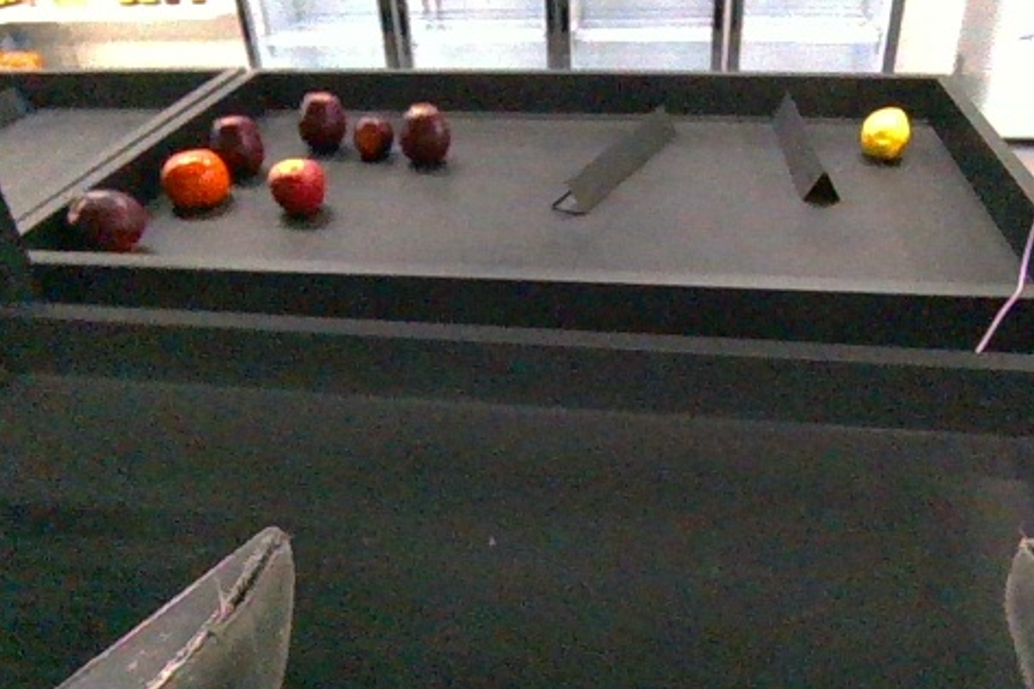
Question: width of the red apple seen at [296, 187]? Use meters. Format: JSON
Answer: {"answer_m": 0.069}

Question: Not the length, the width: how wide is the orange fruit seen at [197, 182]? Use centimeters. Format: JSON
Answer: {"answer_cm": 8.1}

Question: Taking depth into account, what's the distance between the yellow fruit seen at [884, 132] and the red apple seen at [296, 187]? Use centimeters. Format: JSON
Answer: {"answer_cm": 79.2}

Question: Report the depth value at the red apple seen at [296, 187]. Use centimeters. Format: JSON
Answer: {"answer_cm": 108.0}

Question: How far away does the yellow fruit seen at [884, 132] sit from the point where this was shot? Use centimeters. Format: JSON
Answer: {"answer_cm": 120.5}

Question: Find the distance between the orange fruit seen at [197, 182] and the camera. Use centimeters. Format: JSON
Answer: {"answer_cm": 111.1}

